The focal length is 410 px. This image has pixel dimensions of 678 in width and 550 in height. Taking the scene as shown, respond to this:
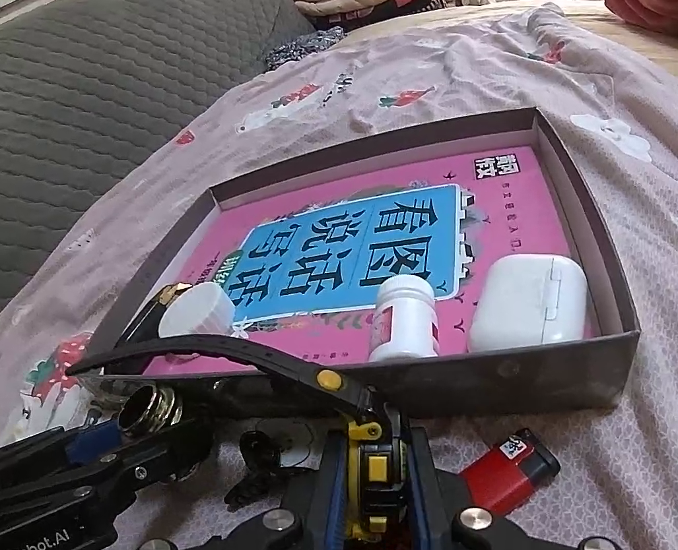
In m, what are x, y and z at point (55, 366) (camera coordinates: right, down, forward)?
(-0.265, 0.072, 0.301)

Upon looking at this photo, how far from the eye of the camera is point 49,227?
2.104 feet

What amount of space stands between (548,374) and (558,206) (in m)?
0.128

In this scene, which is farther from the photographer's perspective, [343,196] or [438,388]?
[343,196]

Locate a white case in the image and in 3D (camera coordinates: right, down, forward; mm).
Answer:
(533, 296), at (72, 6, 139)

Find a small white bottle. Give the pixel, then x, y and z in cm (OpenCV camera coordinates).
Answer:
(405,325), at (2.4, 1.8, 14.5)

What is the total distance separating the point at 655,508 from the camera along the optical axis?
0.277 feet

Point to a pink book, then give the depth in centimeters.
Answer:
(515, 206), 22.3 centimeters

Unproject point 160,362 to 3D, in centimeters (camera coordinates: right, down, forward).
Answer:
(-11.6, 5.2, 23.8)

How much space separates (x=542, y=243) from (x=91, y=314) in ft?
1.302

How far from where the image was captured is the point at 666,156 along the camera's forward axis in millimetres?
232

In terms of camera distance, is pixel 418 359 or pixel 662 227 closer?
pixel 418 359

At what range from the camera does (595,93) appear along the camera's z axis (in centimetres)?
34.8

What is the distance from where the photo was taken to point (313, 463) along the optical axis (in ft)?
0.488

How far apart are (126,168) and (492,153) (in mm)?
824

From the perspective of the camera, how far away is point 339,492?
8.2cm

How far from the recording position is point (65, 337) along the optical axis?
34.8 cm

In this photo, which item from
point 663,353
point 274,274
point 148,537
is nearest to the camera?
point 663,353

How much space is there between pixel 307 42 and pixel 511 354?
153.2 cm

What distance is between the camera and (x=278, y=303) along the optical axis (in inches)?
9.24

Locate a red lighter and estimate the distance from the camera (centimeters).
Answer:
(507, 470), 11.7 centimeters

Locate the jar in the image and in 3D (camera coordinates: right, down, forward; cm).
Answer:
(152, 406), at (-8.2, 5.3, 15.5)

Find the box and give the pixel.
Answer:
[614, 331]
